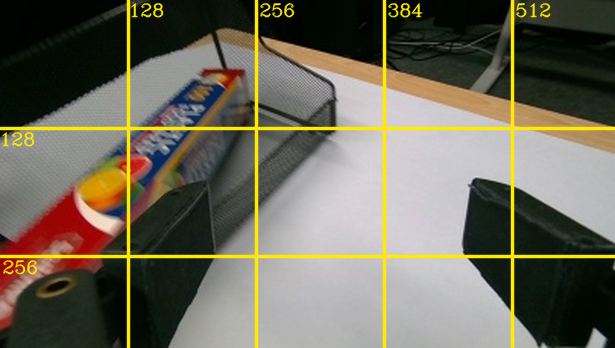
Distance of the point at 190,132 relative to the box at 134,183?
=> 7.2 cm
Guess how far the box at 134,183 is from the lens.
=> 21.8 cm
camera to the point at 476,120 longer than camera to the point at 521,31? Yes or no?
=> no
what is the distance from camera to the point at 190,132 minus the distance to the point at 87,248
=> 9.3 cm
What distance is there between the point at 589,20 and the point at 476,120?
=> 136.2 cm
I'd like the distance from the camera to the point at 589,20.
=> 126.4 cm
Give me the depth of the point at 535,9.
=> 135.1 cm
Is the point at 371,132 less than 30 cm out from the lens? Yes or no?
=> no
